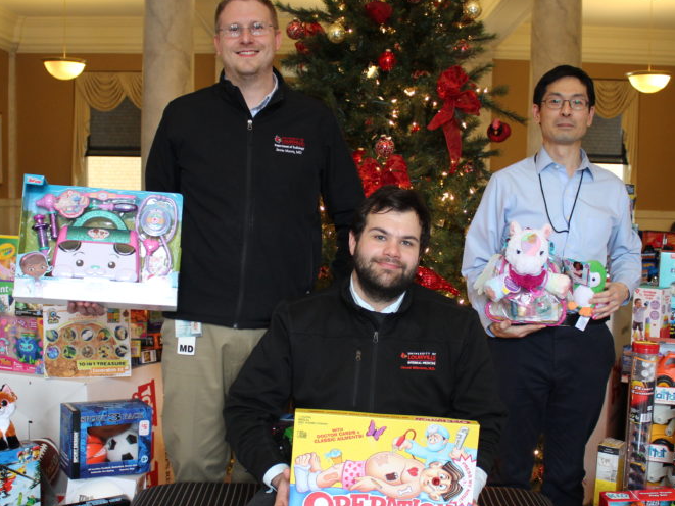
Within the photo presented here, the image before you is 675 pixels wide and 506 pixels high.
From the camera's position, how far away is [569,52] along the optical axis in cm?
707

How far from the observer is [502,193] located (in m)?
2.93

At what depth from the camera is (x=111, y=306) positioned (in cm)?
259

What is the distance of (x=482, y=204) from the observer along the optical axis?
3.01 meters

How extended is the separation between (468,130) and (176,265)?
2215mm

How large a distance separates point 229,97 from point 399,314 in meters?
0.84

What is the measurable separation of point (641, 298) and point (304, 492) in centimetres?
196

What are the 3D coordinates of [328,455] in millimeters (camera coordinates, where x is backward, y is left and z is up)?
(-2031, 22, -484)

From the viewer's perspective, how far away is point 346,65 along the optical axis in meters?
4.17

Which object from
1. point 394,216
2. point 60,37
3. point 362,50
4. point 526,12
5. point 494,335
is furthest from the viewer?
point 60,37

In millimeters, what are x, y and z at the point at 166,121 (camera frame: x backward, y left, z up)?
(-2638, 522, 402)

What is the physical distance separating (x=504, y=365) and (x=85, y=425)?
1498 millimetres

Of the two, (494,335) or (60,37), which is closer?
(494,335)

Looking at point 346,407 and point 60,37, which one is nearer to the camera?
point 346,407

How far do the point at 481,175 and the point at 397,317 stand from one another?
6.87 feet

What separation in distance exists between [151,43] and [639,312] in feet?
17.3

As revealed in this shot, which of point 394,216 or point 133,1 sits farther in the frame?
point 133,1

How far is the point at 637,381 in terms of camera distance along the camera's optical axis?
310 centimetres

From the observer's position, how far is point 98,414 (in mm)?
3089

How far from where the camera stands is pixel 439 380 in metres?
2.40

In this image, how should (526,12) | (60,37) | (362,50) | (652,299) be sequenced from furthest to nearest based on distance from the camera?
1. (60,37)
2. (526,12)
3. (362,50)
4. (652,299)

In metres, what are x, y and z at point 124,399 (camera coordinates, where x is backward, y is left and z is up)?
(-3.46, 0.86, -0.59)

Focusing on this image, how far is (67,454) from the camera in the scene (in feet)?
10.0
